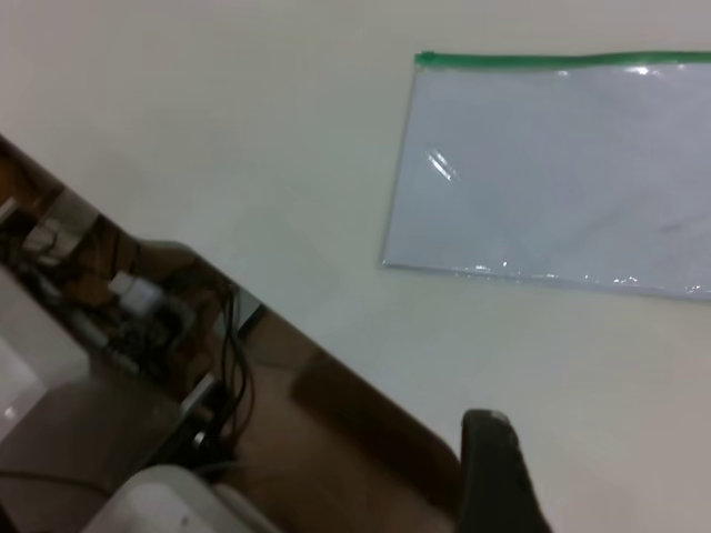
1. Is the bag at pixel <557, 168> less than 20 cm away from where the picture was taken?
Nope
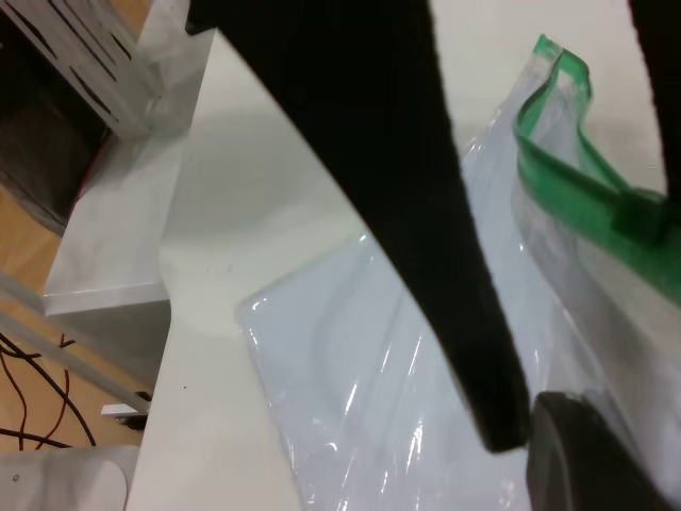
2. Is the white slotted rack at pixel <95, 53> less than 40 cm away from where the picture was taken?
Nope
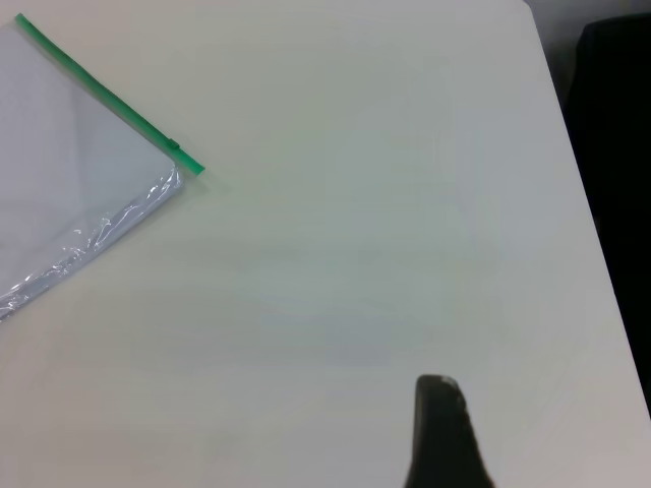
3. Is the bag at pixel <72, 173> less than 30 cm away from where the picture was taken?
Nope
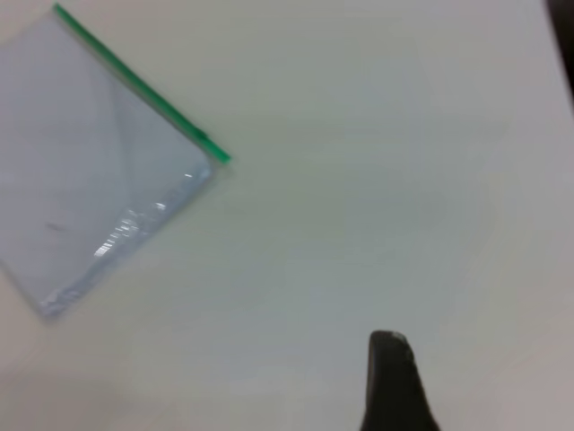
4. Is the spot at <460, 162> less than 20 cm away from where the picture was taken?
Nope
